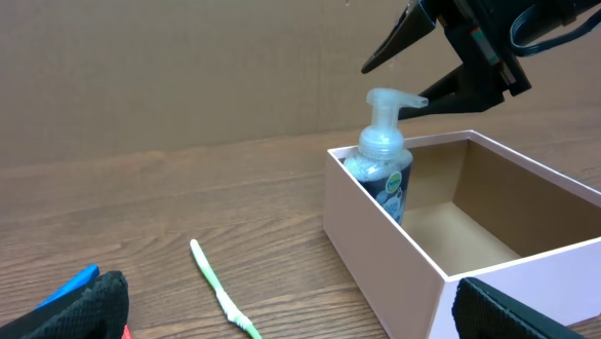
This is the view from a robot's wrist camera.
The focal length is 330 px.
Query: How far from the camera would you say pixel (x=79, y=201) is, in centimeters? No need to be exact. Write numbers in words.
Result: Forty-four centimetres
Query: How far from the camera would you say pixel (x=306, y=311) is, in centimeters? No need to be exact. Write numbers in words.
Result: Twenty-nine centimetres
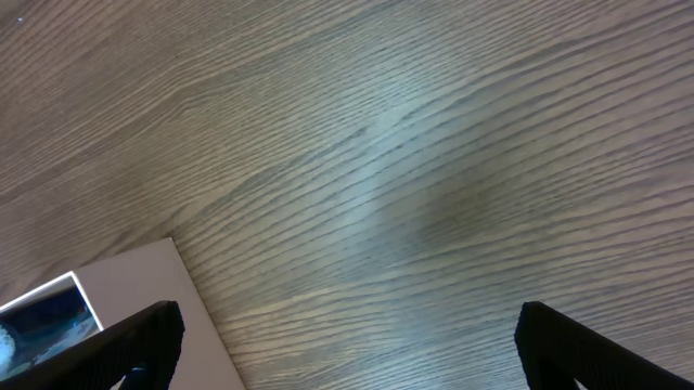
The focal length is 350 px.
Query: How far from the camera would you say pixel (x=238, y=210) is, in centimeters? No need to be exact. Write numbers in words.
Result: Thirty-three centimetres
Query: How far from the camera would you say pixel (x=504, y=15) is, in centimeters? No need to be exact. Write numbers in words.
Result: Twenty-seven centimetres
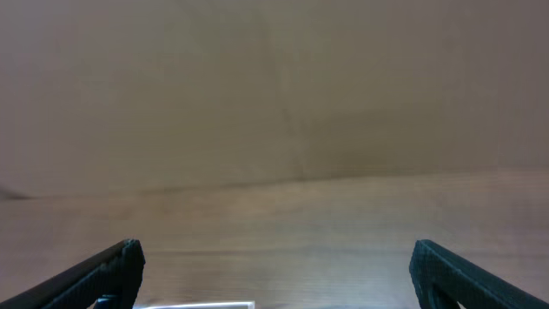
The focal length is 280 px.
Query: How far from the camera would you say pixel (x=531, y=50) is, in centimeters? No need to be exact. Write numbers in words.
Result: Thirty-six centimetres
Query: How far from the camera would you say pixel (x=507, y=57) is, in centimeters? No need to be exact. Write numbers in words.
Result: Thirty-seven centimetres
